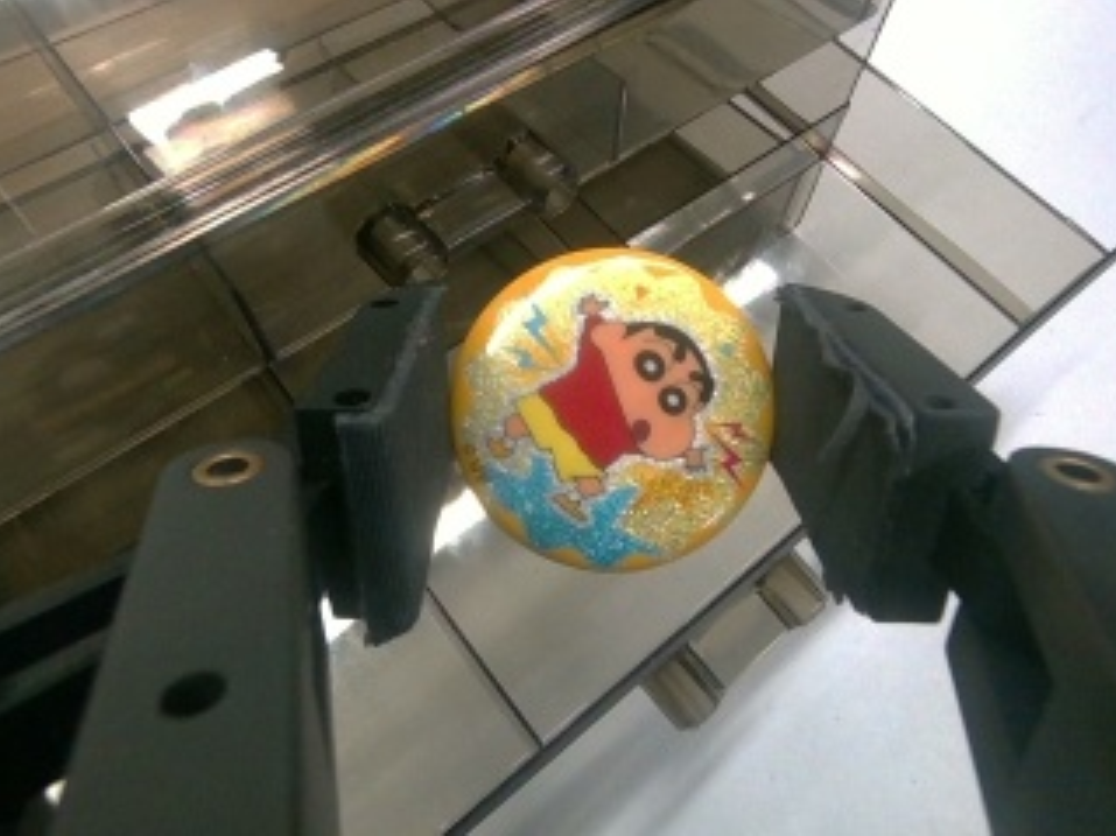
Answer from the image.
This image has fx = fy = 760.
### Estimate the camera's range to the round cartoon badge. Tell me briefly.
92 mm.

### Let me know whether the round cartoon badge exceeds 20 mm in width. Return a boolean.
True

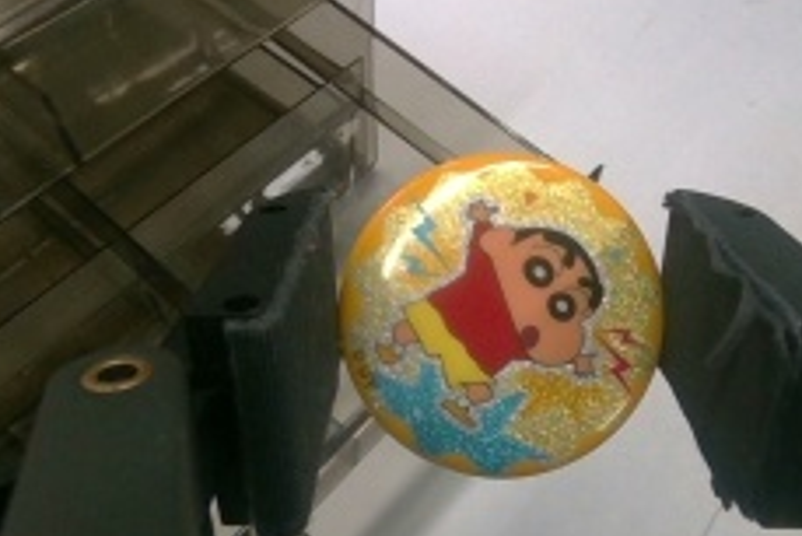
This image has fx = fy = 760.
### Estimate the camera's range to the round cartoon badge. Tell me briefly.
92 mm.

